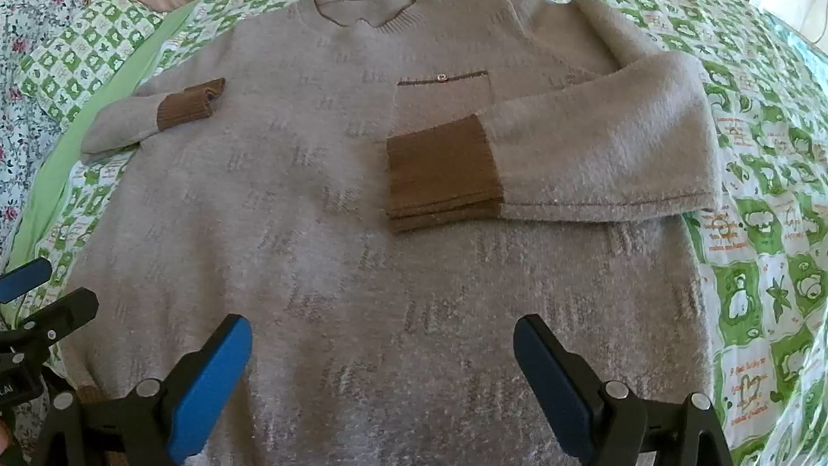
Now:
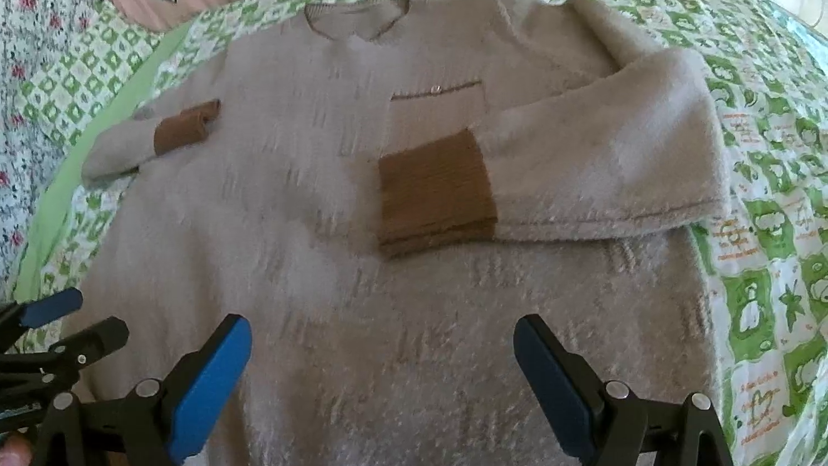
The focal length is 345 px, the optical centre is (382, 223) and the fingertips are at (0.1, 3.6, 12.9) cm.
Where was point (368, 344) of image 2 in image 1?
[376, 316]
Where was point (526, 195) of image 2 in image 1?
[530, 178]
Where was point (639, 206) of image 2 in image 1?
[637, 194]
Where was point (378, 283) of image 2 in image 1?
[385, 258]
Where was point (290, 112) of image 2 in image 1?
[297, 93]
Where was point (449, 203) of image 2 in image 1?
[456, 184]
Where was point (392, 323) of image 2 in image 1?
[399, 296]
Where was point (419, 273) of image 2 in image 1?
[426, 249]
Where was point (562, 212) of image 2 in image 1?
[565, 196]
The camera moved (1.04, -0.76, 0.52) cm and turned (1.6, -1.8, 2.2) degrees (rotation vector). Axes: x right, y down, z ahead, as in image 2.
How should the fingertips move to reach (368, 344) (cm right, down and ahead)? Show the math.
Match in image 1: (376, 316)
Lens distortion: small
Without the rotation = (376, 316) rotated by (-1.6, 1.8, -2.2) degrees = (391, 326)
Disparity in x = 391 - 368 = 23 px
Pixels from centre = 391 - 382 = 9 px
Depth = (focal length * move right - pixels from centre * move ahead) / disparity = (345 * 1.04 - 9 * 0.52) / 23 = (358.8 - 4.68) / 23 = 354.12 / 23 = 15.4 cm
Right of the camera ~ -0.7 cm
Down from the camera ~ 5.7 cm
From the fingertips = (right, down, depth) - fingertips = (-0.7, 5.7, 15.4) - (0.1, 3.6, 12.9) = (-0.8, 2.1, 2.5) cm
If I closed now, would that point be between the fingertips? no
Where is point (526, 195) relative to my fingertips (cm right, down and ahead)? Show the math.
Match in image 1: (530, 178)
Lens distortion: too large to triangulate
Estimated depth ~ 16.5 cm
Right of the camera ~ 7.3 cm
Down from the camera ~ -1.4 cm
From the fingertips = (right, down, depth) - fingertips = (7.3, -1.4, 16.5) - (0.1, 3.6, 12.9) = (7.2, -5.0, 3.6) cm
If I closed now, would that point be between the fingertips? no
